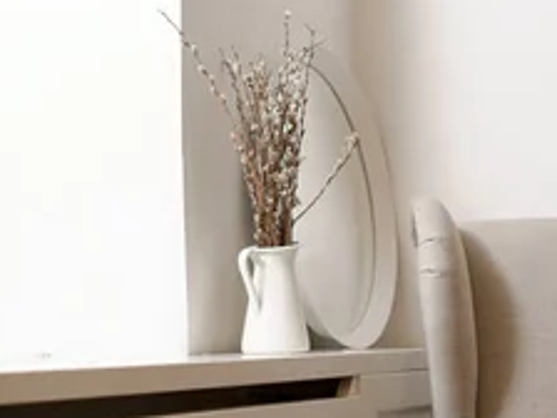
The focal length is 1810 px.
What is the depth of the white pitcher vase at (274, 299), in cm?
244.3
